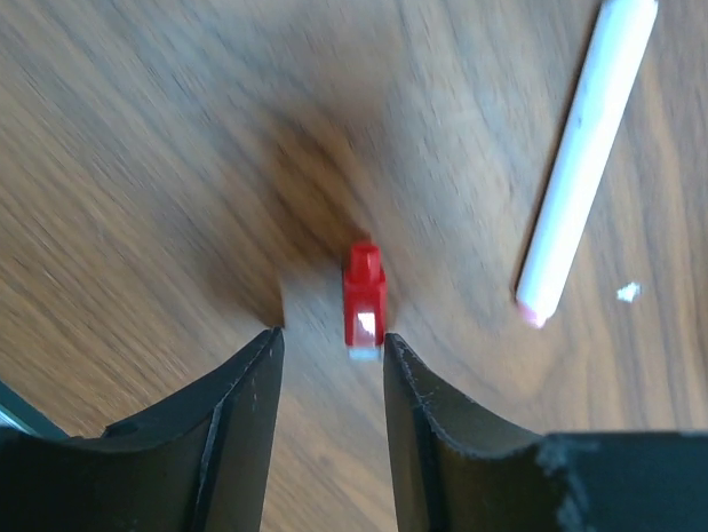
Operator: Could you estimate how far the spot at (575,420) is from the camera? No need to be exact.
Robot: About 0.18 m from the camera.
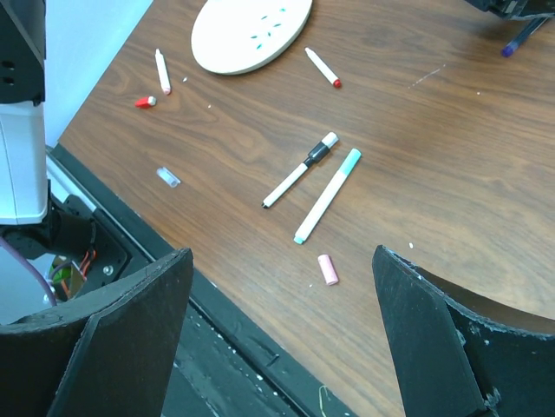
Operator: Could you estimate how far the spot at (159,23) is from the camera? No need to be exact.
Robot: About 0.63 m from the camera.
